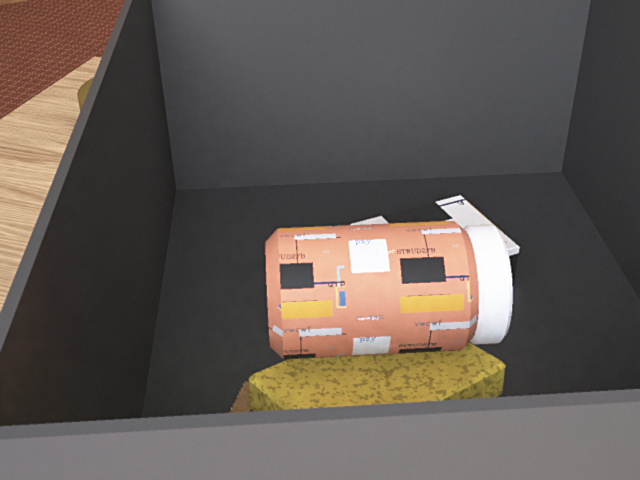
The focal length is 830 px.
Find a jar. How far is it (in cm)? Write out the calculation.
Position in the image: (386, 288)
Opposite edges: (267, 294), (511, 283)
Span in the image = sqrt((511 - 267)^2 + (294 - 283)^2) = 244 px
Real span ≈ 10.9 cm
Distance from the camera = focal length * real span / span in the image = 830 * 10.9 / 244 = 37.1 cm
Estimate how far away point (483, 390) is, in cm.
38.6
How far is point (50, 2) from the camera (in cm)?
346.8
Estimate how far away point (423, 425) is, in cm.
20.4
